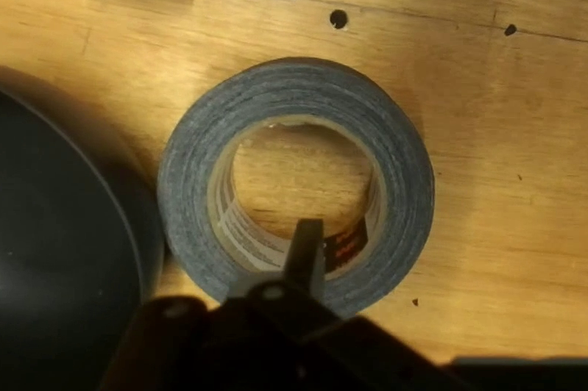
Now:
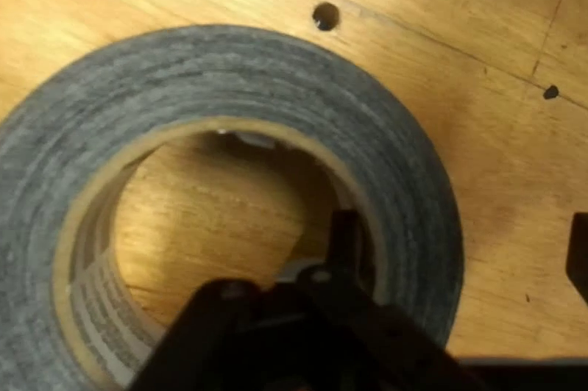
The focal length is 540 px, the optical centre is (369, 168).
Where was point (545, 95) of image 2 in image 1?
[506, 32]
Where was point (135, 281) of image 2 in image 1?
[262, 207]
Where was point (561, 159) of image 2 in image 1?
[528, 76]
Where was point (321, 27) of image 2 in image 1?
[337, 26]
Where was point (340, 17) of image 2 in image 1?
[347, 17]
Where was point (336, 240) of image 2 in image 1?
on the gripper
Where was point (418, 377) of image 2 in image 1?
on the gripper
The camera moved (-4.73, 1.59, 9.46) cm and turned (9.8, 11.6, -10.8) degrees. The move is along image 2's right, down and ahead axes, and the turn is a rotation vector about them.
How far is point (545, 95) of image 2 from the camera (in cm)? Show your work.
Same point in image 1: (506, 32)
Lens distortion: small
With the camera's turn undone = (506, 32) rotated by (-9.8, -11.6, 10.8) degrees = (405, 146)
Parallax in x = 405 − 545 = -140 px
Pixels from centre = 405 − 369 = 36 px
Depth = (focal length × move right − pixels from centre × move ahead) / parallax = (540 × (-4.73) − 36 × 9.46) / (-140) = (-2554.2 − 340.56) / (-140) = -2894.76 / (-140) = 20.7 cm
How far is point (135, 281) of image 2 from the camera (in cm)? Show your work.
Same point in image 1: (262, 207)
Lens distortion: small
With the camera's turn undone = (262, 207) rotated by (-9.8, -11.6, 10.8) degrees = (123, 274)
Parallax in x = 123 − 135 = -12 px
Pixels from centre = 123 − 369 = -246 px
Depth = (focal length × move right − pixels from centre × move ahead) / parallax = (540 × (-4.73) − (-246) × 9.46) / (-12) = (-2554.2 − (-2327.16)) / (-12) = -227.04 / (-12) = 18.9 cm
